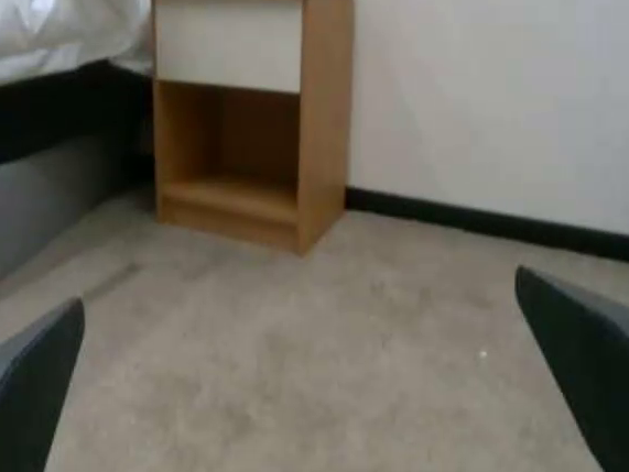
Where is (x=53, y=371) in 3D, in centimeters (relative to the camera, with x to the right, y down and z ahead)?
(-5.4, 2.1, 10.7)

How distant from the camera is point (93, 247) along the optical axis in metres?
1.184

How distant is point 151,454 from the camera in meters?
0.674

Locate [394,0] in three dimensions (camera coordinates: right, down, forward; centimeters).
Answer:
(19.2, -43.3, 135.3)

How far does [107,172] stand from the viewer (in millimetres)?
1438

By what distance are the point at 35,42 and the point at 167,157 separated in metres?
0.426

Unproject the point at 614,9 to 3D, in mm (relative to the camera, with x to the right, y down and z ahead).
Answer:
(624, -358, 1202)

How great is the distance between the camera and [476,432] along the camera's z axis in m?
0.763

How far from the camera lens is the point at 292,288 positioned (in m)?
1.090

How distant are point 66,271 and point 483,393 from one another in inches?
31.76

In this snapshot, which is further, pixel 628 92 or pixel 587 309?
pixel 628 92

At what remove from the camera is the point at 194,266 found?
3.730ft

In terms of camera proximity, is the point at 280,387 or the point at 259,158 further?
the point at 259,158

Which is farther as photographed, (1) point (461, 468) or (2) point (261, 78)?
(2) point (261, 78)

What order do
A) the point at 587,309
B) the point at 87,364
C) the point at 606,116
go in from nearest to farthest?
1. the point at 587,309
2. the point at 87,364
3. the point at 606,116

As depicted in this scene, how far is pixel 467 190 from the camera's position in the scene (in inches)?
54.42

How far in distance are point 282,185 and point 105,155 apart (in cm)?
48.2

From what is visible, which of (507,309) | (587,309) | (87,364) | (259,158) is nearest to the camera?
(587,309)

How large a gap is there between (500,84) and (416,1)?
0.805 ft

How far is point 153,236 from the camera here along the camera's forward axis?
1.254 meters

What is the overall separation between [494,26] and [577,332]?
1.286 m

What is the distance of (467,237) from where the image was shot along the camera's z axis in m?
1.366

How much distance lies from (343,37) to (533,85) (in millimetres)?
439
